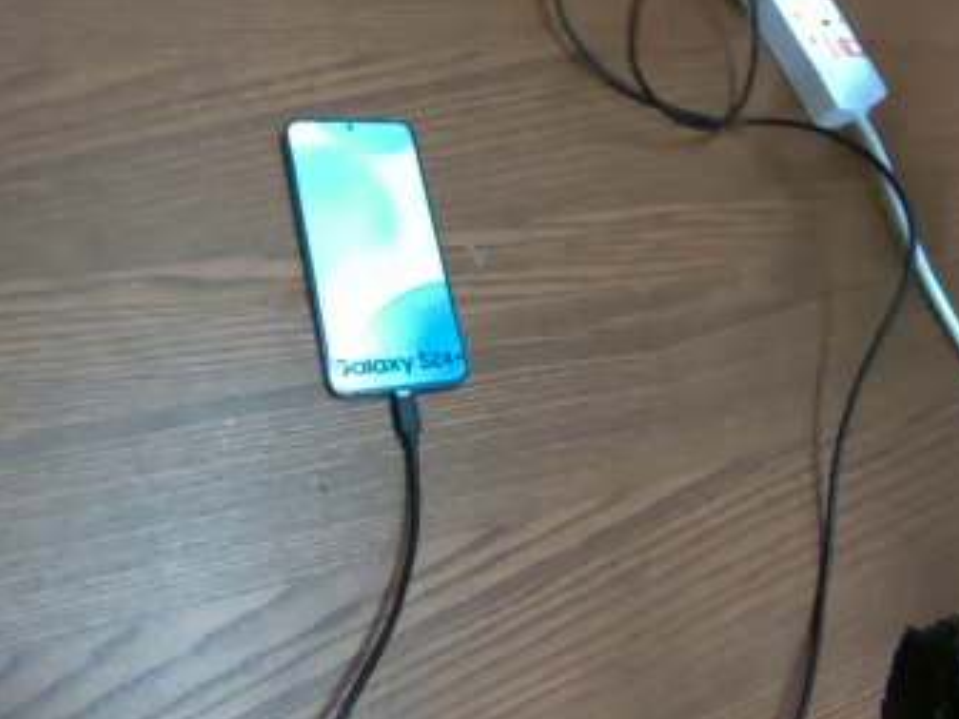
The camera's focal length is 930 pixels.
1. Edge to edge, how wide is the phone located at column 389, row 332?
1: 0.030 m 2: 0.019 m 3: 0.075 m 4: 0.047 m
3
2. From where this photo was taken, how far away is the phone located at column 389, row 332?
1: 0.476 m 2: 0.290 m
1
